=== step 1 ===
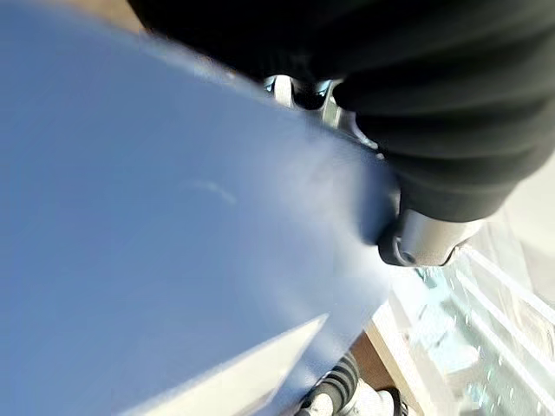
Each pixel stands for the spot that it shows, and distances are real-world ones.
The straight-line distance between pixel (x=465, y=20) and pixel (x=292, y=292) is 9 cm.
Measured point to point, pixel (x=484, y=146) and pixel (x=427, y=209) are 3 cm apart.
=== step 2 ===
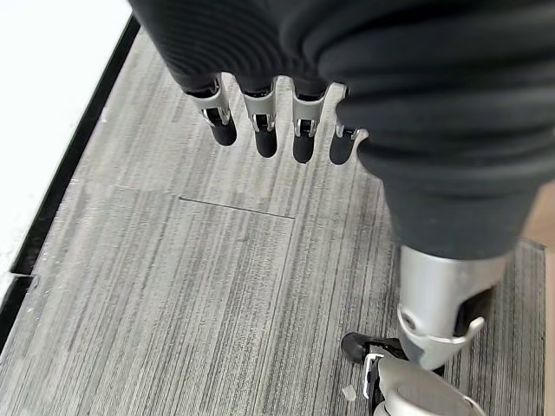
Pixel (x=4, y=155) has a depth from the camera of 61 cm.
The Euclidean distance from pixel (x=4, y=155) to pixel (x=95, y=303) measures 39 cm.
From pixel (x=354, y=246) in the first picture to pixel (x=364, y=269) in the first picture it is 3 cm.
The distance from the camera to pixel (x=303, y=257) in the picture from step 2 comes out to 60 cm.
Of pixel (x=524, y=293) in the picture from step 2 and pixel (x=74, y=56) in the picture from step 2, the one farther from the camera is pixel (x=74, y=56) in the picture from step 2.
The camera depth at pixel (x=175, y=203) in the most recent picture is 69 cm.
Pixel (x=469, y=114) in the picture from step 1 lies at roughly 6 cm from the camera.
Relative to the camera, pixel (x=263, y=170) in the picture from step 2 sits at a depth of 68 cm.
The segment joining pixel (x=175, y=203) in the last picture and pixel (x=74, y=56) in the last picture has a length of 49 cm.
